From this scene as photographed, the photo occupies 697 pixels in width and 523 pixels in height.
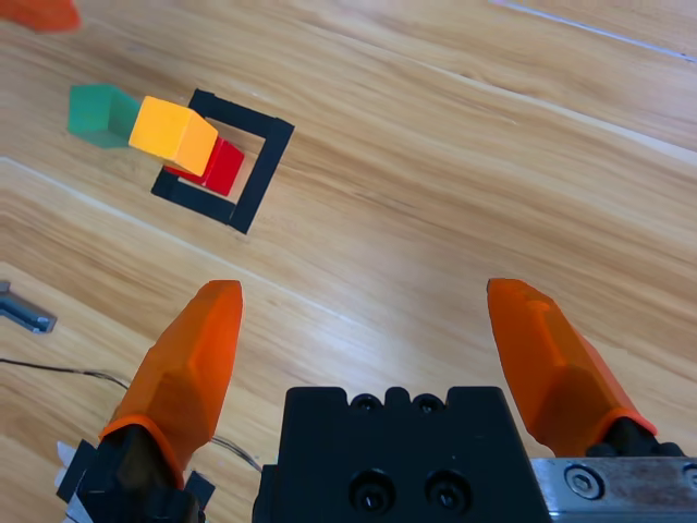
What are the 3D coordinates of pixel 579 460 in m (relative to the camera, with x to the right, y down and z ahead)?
(0.041, 0.034, 0.076)

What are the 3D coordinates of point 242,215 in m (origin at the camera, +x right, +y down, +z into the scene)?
(-0.091, -0.048, 0.368)

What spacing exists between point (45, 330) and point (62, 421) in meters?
0.084

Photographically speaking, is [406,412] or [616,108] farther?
[616,108]

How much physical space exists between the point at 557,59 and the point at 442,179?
129mm

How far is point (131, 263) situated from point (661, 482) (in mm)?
400

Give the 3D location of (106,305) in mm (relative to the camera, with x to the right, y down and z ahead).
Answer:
(-220, 32, 384)

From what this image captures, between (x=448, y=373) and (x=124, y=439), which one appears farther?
(x=448, y=373)

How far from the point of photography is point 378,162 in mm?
351

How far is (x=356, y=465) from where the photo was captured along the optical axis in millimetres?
69

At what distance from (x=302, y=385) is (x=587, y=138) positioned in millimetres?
297

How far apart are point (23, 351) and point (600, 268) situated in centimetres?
50.6

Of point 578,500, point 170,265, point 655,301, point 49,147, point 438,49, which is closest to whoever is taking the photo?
point 578,500

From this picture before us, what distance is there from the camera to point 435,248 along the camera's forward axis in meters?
0.339

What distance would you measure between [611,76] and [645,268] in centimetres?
14.9

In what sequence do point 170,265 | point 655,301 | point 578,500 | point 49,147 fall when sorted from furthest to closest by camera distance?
point 49,147, point 170,265, point 655,301, point 578,500

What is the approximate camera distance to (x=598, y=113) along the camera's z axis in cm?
32.4

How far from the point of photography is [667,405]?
12.02 inches

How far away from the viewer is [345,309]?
1.142 feet

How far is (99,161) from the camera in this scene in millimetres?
395

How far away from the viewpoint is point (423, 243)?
1.119 feet

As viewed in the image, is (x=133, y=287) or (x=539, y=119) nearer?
(x=539, y=119)

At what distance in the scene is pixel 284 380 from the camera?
0.353m
